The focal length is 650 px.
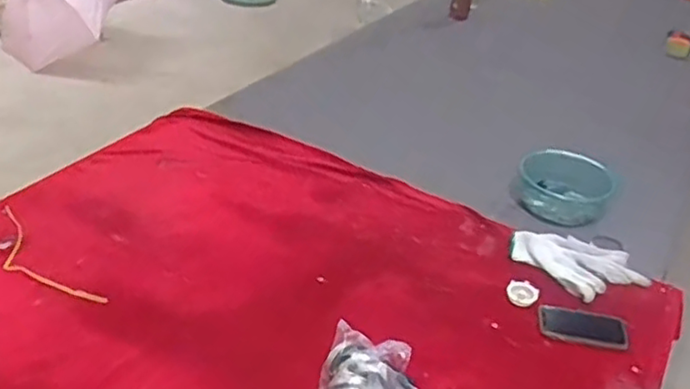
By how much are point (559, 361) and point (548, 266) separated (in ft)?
0.83

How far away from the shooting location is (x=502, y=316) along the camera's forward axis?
1187 millimetres

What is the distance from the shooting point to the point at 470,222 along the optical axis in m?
1.41

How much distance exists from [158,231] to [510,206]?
2.606 feet

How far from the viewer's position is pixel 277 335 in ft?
3.85

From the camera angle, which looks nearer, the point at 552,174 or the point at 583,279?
the point at 583,279

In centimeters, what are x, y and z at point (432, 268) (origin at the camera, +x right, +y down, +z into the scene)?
(17.4, 14.8, 129.5)

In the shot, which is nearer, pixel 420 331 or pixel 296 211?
pixel 420 331

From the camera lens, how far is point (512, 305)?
1.21 m

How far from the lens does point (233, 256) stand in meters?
1.29

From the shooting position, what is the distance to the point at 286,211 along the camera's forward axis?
1402 millimetres

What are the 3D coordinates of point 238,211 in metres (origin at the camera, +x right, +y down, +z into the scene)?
(-0.236, 0.037, 1.439)

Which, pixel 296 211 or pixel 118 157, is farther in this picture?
pixel 118 157

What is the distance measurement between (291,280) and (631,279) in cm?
65.2

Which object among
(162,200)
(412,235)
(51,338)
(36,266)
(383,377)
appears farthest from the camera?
(162,200)

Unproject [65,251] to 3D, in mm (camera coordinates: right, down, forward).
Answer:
(-552, 112, 1280)

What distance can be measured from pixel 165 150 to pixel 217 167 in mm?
159

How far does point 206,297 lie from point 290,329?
16.7 cm

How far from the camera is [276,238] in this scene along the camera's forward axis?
4.337 ft

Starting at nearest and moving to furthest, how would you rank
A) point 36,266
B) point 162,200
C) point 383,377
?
1. point 383,377
2. point 36,266
3. point 162,200

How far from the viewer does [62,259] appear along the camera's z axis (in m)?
1.26

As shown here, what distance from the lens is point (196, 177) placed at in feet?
5.24

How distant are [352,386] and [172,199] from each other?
792mm
